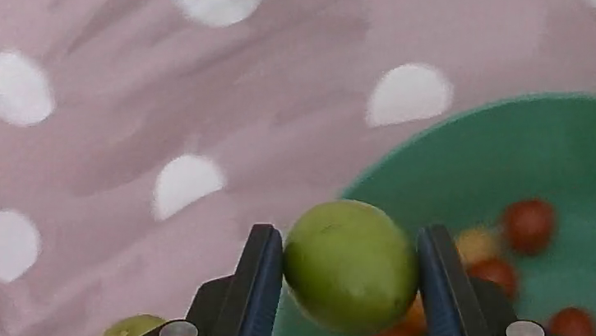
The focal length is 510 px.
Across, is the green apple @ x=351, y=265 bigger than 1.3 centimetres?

Yes.

